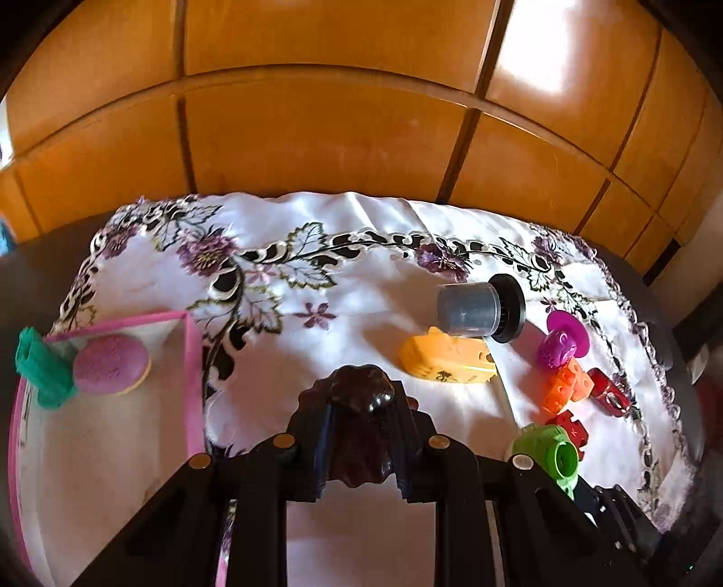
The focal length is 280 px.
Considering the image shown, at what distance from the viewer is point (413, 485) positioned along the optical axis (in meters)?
0.07

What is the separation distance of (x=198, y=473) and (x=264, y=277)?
0.18 metres

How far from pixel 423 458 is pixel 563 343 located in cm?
20.6

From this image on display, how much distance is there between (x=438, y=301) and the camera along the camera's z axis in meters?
0.21

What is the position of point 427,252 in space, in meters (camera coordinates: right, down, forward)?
(0.071, -0.065, 0.275)

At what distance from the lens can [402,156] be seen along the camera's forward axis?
13.30 inches

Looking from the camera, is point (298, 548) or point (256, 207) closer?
point (298, 548)

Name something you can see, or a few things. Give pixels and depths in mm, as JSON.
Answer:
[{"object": "pink tray", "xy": [192, 361], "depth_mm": 144}]

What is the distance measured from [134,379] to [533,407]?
0.964ft

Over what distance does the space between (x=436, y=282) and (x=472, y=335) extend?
0.238ft

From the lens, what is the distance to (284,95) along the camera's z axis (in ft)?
0.80

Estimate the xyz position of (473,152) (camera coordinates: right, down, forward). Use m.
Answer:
(0.171, -0.243, 0.337)

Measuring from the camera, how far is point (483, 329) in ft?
0.63

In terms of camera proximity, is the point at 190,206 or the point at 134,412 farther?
the point at 190,206

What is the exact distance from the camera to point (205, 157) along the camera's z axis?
0.927 ft

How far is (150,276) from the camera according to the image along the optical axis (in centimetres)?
19.9

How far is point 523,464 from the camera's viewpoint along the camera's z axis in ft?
0.20

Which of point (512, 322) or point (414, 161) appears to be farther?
point (414, 161)
